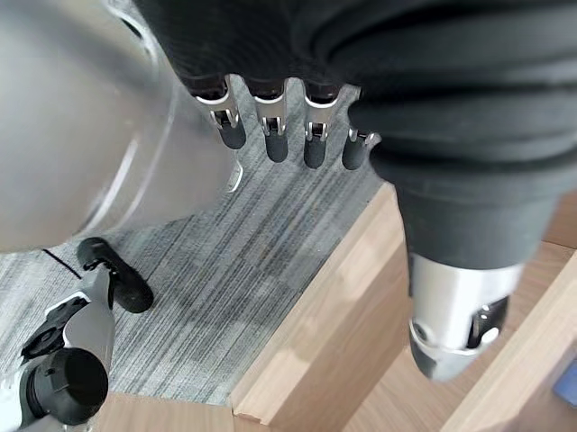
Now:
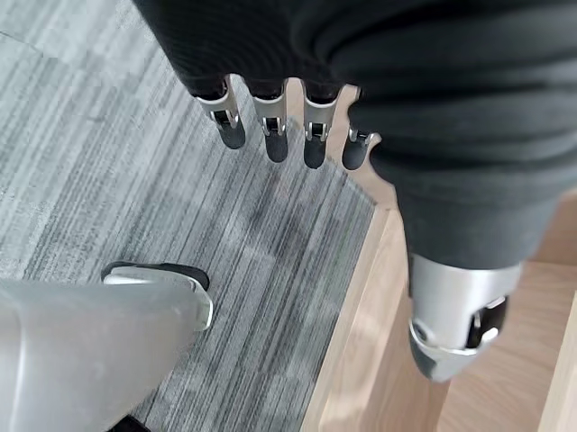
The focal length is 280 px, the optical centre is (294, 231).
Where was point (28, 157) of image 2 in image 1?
out of view
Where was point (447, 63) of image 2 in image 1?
on the gripper
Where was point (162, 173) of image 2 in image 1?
hidden
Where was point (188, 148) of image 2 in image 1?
hidden
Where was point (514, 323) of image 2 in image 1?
hidden
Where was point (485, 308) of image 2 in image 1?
on the gripper
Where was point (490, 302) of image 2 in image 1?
on the gripper
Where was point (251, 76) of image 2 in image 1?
on the gripper
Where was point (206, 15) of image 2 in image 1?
on the gripper
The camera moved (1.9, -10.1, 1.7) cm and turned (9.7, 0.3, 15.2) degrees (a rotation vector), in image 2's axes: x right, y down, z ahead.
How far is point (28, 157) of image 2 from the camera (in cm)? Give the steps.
In image 1: out of view, so can't triangulate
Depth ~ 47.5 cm
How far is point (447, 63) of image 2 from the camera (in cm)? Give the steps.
In image 1: it moves with the camera, so can't triangulate
Depth ~ 4.3 cm
